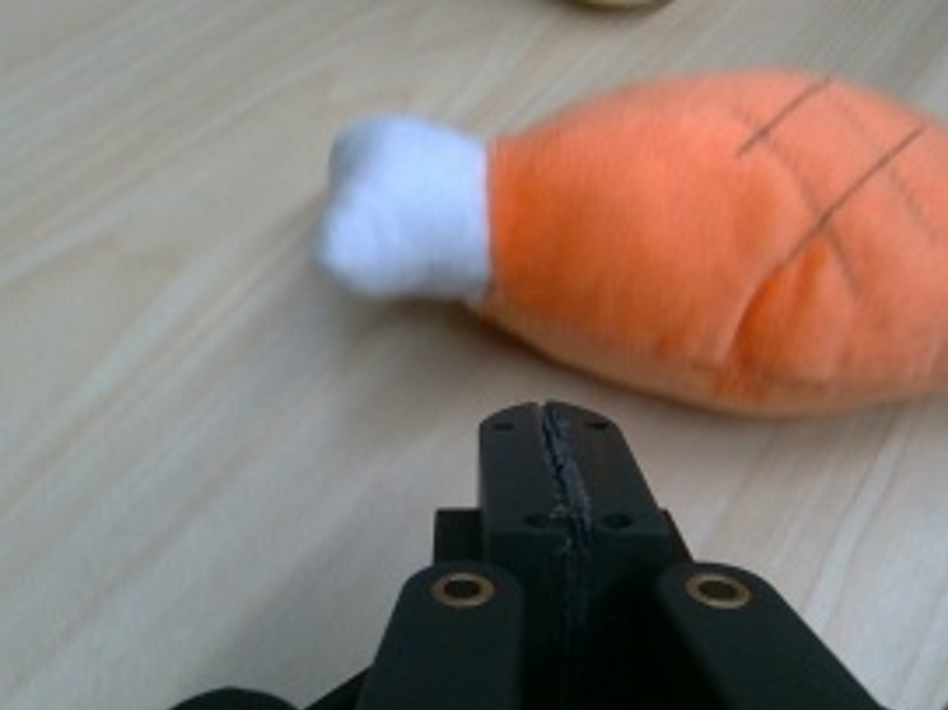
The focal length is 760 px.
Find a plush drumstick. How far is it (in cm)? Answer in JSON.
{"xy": [785, 239], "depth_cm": 13.6}
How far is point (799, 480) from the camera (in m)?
0.168
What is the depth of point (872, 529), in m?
0.164
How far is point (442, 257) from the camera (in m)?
0.144
